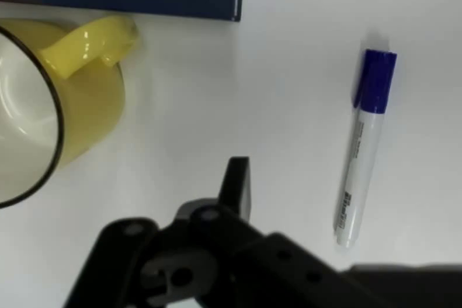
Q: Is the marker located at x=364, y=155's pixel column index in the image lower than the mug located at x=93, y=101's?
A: no
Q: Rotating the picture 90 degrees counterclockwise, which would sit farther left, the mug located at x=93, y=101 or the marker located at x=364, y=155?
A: the mug
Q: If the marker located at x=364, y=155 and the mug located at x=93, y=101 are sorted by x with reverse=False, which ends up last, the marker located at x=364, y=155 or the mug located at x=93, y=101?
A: the marker
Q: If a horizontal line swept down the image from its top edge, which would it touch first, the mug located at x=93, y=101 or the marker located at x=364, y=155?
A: the mug
